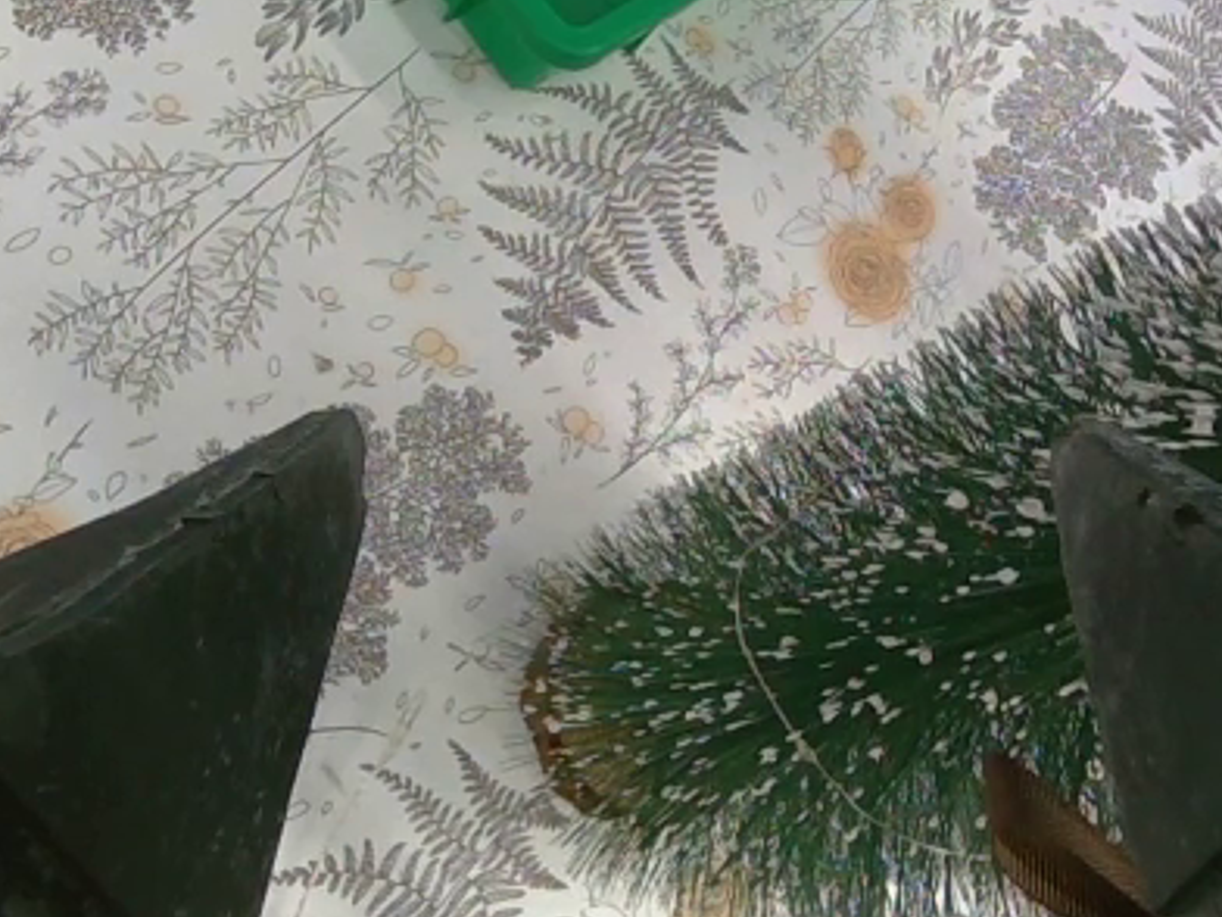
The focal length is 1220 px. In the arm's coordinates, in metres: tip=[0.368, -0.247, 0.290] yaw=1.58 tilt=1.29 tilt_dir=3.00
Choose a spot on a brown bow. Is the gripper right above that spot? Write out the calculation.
Brown bow: pixel (1055, 853)
Where the gripper would land: (297, 645)
Offset right in the image ≈ 0.058 m
Offset up in the image ≈ -0.048 m
Image right, in the arm's axes = (cos(yaw), sin(yaw)) = (cos(1.58), sin(1.58)) = (-0.009, 1.000)
Image up, in the arm's axes = (-sin(yaw), cos(yaw)) = (-1.000, -0.009)
Move = offset right × image right + offset up × image up = 0.058 × (-0.009, 1.000) + (-0.048) × (-1.000, -0.009) = (0.047, 0.058) m
Target = tip + move = (0.368, -0.247) + (0.047, 0.058) = (0.415, -0.189) m
Distance to move = √(0.047² + 0.058²) = 0.075 m
Lined up (within 0.02 m)? 0.075 ≥ 0.02, so no
